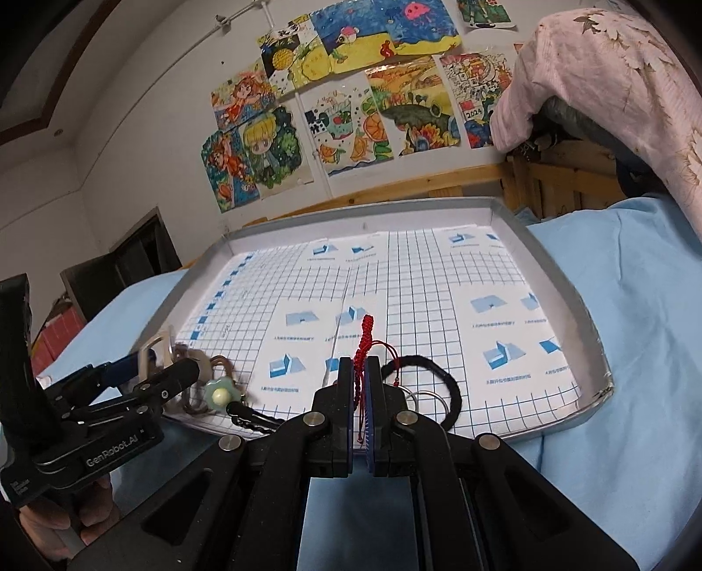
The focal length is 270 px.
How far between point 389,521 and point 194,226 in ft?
4.802

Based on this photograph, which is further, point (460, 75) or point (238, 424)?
point (460, 75)

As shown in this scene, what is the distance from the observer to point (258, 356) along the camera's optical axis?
19.1cm

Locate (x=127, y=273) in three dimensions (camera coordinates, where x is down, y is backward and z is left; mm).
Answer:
(-177, -1574, 1775)

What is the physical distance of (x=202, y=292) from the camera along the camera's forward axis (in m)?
0.284

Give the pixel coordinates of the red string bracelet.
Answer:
[363,338]

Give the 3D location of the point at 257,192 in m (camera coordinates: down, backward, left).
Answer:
(-0.441, -1.036, 0.404)

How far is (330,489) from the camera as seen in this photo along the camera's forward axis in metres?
0.112

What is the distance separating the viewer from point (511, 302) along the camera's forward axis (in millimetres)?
178

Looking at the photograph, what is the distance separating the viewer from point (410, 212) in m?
0.287

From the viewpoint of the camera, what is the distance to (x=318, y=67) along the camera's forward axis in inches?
28.70

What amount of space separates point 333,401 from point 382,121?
3.200ft

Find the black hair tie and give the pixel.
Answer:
(442, 386)

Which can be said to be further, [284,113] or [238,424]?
[284,113]

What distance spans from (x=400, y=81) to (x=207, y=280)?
0.906 meters

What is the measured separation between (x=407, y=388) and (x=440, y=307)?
0.233ft

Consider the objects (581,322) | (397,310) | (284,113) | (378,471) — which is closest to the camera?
(378,471)

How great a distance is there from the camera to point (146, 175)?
3.599ft

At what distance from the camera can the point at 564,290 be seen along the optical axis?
142 mm
